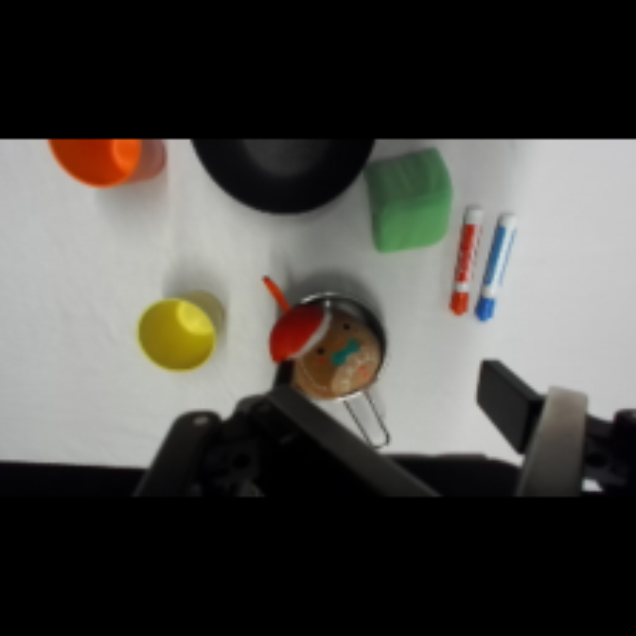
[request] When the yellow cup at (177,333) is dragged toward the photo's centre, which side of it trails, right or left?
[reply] Left
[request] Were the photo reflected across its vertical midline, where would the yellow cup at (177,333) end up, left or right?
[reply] Right
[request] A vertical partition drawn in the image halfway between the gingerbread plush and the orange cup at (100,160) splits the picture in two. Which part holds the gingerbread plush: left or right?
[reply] Right
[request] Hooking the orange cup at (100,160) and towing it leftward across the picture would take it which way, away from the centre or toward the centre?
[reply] Away from the centre
